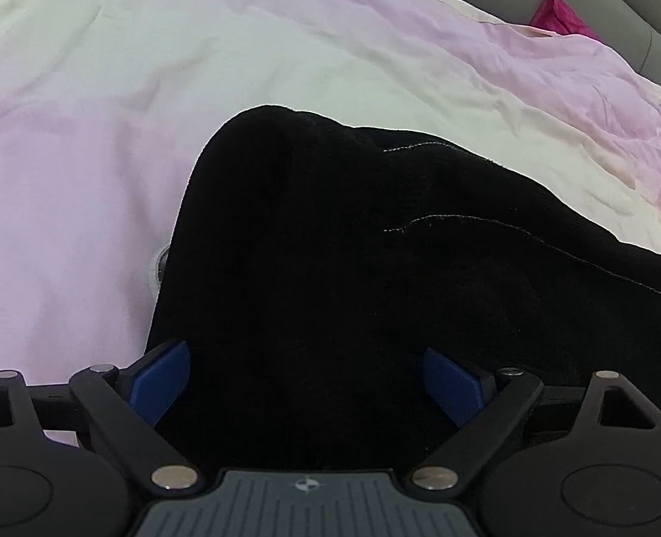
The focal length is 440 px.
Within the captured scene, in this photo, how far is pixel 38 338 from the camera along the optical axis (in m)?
0.140

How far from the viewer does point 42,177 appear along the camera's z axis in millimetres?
175

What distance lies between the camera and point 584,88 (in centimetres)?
56.2

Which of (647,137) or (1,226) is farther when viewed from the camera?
(647,137)

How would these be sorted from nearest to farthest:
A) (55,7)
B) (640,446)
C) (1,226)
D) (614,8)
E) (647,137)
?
1. (640,446)
2. (1,226)
3. (55,7)
4. (647,137)
5. (614,8)

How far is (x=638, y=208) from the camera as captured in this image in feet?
1.659

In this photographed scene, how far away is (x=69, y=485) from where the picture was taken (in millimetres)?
53

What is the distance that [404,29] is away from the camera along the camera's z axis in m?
0.434

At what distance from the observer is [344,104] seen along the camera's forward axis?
0.312 m

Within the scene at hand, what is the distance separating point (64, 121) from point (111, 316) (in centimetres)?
11.8

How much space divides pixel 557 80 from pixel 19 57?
641mm

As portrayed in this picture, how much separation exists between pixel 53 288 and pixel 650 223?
674mm

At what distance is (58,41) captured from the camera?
22.8 cm

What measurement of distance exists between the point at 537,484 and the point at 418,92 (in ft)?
1.234

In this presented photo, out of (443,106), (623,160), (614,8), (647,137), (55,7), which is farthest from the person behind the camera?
(614,8)

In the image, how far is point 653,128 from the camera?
67.8 centimetres

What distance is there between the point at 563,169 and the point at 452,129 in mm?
164

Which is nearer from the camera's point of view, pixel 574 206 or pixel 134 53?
pixel 134 53

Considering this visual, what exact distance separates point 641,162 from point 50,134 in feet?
2.679

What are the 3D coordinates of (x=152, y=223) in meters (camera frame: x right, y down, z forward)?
(-0.081, -0.020, 0.190)

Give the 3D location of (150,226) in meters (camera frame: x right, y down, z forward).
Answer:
(-0.081, -0.018, 0.189)

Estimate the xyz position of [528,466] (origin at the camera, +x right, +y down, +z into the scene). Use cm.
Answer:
(3.2, 3.3, 6.2)

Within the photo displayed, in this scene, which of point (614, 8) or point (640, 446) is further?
point (614, 8)
